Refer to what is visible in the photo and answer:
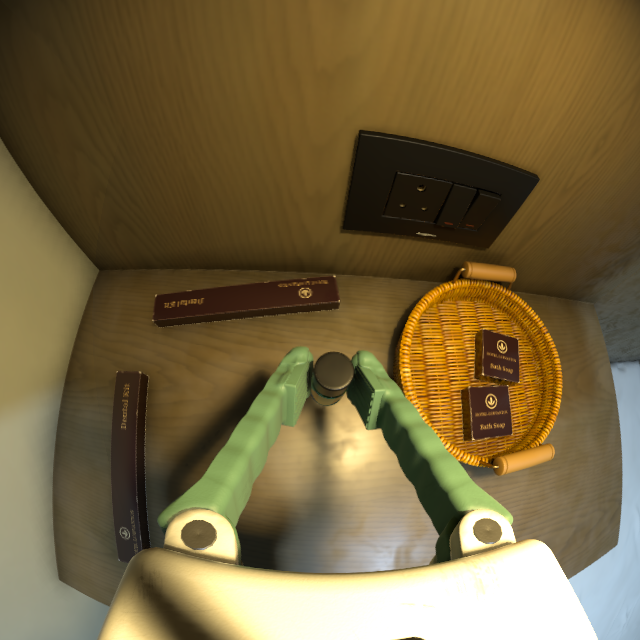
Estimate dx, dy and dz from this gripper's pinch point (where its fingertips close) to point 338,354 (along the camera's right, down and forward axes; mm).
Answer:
(3, -14, -23)

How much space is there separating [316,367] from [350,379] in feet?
0.06

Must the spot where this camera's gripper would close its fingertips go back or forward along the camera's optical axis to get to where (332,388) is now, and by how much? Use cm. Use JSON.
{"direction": "back", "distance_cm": 3.1}

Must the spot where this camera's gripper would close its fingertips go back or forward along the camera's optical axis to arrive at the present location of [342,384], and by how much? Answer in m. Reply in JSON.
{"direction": "back", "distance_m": 0.030}

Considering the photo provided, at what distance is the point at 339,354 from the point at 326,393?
0.02 m

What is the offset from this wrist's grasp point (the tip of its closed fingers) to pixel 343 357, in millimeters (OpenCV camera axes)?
(6, -13, -24)

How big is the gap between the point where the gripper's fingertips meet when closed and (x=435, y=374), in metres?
0.15

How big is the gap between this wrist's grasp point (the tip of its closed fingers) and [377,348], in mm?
129

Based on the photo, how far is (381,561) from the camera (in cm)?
20.0

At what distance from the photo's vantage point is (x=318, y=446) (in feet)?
0.81

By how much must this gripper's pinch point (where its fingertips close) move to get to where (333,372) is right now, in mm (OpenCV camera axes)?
(1, -6, -27)

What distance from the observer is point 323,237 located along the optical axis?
0.879ft

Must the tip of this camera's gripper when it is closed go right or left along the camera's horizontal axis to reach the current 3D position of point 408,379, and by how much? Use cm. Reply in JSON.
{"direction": "right", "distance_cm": 7.0}

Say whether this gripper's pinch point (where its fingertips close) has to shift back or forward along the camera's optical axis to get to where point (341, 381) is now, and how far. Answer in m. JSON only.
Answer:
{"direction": "back", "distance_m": 0.029}

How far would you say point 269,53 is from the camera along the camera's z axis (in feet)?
0.37

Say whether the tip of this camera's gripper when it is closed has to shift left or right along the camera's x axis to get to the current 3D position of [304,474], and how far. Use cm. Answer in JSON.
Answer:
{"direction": "left", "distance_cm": 2.0}

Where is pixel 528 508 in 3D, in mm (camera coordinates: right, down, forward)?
(236, 213, 218)

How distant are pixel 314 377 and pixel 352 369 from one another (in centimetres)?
2.0

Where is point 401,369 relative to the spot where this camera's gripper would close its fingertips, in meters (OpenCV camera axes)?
(0.065, 0.011, 0.070)

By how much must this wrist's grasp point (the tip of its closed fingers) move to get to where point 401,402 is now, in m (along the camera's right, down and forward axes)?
(0.031, 0.006, -0.047)
